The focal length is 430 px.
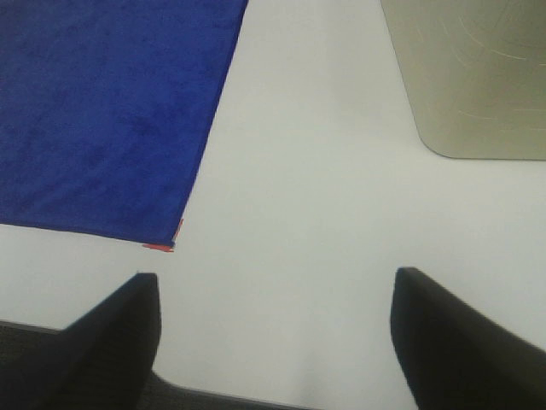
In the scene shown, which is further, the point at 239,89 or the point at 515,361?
the point at 239,89

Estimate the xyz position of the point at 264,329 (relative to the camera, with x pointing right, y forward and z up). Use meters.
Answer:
(-0.006, 0.331, -0.107)

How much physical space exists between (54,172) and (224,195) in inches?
6.30

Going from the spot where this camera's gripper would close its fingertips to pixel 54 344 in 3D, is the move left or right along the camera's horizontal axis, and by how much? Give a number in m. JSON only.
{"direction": "left", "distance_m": 0.041}

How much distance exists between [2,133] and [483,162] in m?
0.476

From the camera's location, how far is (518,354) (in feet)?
0.250

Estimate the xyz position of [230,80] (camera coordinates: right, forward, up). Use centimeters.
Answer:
(-4.8, 48.0, 12.3)

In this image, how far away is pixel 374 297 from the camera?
349 mm

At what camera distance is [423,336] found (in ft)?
0.329

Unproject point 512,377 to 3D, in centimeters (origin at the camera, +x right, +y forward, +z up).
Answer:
(3.8, 6.8, -3.0)

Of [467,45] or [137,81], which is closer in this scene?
[467,45]

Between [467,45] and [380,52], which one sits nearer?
[467,45]

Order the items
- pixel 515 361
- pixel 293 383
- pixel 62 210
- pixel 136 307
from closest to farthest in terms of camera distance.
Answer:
pixel 515 361, pixel 136 307, pixel 293 383, pixel 62 210

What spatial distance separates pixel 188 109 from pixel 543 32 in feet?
1.039

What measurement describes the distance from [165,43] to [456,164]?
1.151ft

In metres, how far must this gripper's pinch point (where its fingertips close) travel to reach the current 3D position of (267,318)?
0.226

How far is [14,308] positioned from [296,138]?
286 millimetres

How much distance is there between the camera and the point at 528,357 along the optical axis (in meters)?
0.075

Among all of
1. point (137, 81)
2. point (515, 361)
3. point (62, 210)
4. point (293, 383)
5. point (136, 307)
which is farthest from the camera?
point (137, 81)

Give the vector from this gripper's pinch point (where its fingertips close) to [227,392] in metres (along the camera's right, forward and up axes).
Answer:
(-0.033, 0.186, -0.112)

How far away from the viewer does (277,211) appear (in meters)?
0.389

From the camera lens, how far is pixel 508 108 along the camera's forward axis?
0.359m

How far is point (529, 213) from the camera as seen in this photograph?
0.400 meters

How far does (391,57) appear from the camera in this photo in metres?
0.513

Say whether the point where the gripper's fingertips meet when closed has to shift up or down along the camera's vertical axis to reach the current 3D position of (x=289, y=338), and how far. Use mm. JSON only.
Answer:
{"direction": "down", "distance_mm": 82}

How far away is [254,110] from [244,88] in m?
0.035

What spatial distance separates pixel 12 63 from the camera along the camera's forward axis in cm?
47.4
